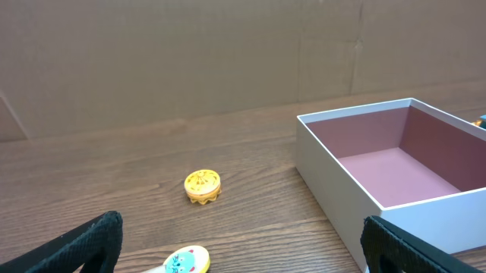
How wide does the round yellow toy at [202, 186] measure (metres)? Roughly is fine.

0.05m, roughly.

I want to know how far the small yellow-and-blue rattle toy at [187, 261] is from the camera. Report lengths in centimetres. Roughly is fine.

It's 25cm away.

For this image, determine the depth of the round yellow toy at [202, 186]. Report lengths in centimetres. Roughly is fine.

Close to 34cm.

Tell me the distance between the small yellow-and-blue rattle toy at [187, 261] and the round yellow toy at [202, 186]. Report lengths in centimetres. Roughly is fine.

Roughly 11cm in a straight line.

